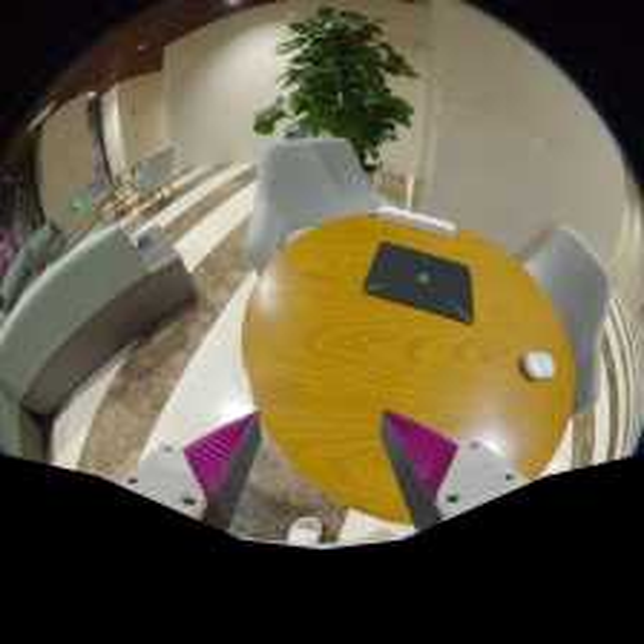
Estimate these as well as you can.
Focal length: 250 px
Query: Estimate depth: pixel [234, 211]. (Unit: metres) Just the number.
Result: 2.367
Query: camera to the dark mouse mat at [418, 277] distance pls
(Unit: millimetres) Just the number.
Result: 530
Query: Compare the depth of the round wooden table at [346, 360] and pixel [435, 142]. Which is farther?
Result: pixel [435, 142]
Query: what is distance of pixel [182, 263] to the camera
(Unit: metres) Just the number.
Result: 1.251
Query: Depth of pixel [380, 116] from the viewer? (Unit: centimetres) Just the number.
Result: 105.4
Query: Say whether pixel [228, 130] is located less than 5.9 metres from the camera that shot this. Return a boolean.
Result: true
